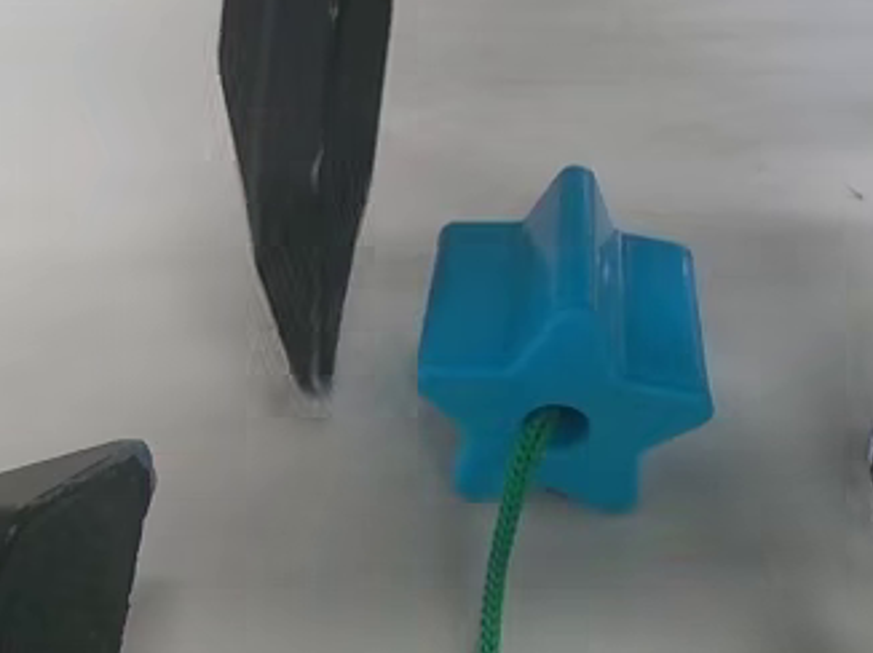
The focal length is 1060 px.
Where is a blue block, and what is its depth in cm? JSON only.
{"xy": [558, 309], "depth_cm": 10.1}
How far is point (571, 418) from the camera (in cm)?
11.1
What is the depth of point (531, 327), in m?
0.103
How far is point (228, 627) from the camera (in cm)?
10.5
